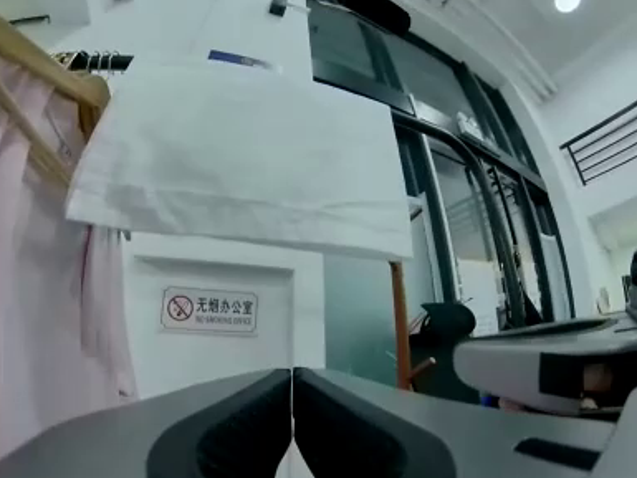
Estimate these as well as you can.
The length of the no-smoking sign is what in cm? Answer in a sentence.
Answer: In real life, the no-smoking sign is about 24.7 cm long.
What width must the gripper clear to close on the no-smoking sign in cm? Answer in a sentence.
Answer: Edge to edge, the no-smoking sign spans 11.3 cm.
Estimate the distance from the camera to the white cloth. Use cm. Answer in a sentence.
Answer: The distance from the camera to the white cloth is 27.6 cm.
